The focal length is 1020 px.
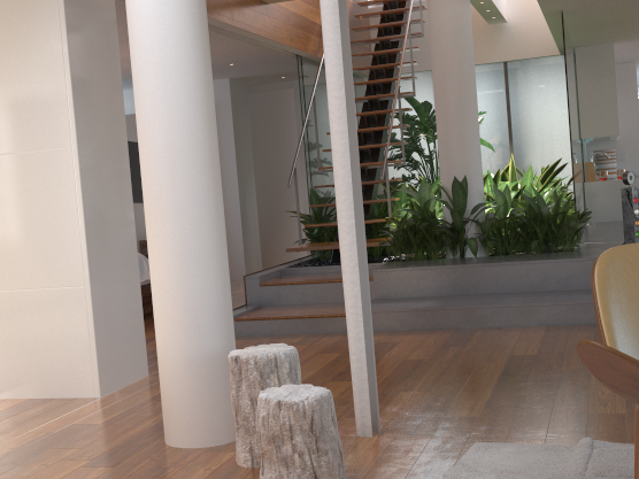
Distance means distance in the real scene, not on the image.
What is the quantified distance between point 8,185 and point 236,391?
2250 mm

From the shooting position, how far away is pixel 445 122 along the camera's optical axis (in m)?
7.95

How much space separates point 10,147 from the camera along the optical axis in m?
5.34

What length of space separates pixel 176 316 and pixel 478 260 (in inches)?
156

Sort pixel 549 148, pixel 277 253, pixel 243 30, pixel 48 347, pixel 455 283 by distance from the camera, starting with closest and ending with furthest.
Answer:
1. pixel 48 347
2. pixel 455 283
3. pixel 243 30
4. pixel 549 148
5. pixel 277 253

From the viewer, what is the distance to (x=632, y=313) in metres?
3.29

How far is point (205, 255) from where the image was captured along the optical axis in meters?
4.08

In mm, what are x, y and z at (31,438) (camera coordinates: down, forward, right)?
(888, 4469, -1284)

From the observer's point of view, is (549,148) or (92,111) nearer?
(92,111)

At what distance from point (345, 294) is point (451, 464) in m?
0.82

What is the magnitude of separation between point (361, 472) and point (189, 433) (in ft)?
2.76

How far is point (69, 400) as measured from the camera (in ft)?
17.4

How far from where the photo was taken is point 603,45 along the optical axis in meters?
11.1

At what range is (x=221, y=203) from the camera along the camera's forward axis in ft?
13.7

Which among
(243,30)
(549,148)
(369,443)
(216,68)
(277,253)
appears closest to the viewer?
(369,443)

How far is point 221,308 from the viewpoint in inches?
162

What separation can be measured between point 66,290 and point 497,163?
7.74 meters

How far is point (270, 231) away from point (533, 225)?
5.81m

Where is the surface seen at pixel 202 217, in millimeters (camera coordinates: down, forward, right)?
(-88, 4066, -468)

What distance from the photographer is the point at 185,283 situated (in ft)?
13.3

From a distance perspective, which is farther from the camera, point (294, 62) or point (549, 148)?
point (549, 148)

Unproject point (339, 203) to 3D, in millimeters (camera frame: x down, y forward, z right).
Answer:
(-141, 4044, 78)

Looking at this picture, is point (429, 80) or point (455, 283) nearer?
point (455, 283)
